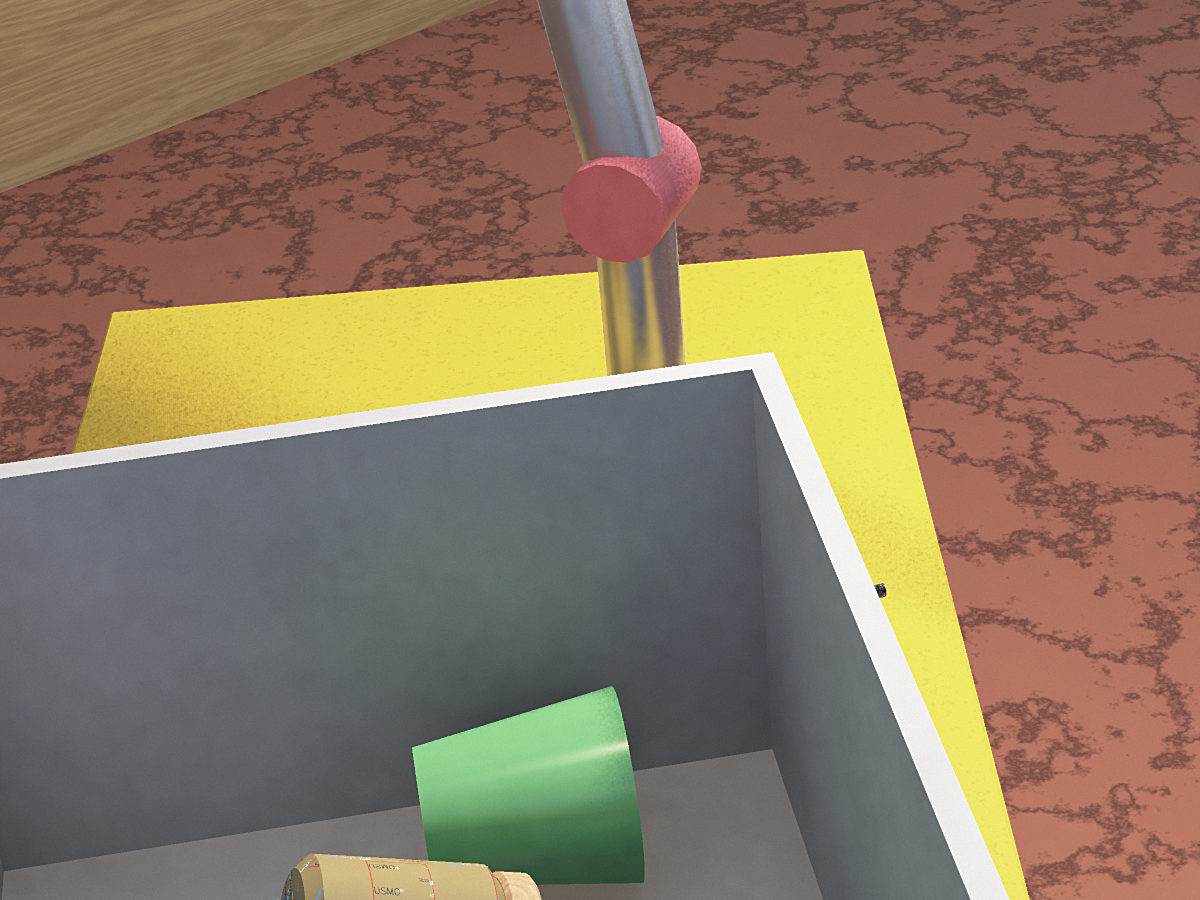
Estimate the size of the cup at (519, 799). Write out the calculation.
Physical span ≈ 9.5 cm
Endpoints: (422, 814), (634, 783)
Span in pixels = √((634 - 422)² + (814 - 783)²) = 214 px
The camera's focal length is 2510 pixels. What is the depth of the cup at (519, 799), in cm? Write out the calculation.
Distance = focal length × physical span / span in pixels = 2510 × 9.5 / 214 = 111.4 cm
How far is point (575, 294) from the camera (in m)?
1.65
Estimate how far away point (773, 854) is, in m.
1.17
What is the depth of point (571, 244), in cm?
329.1
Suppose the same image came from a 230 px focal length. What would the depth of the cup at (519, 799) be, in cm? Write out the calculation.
Distance = focal length × physical span / span in pixels = 230 × 9.5 / 214 = 10.2 cm
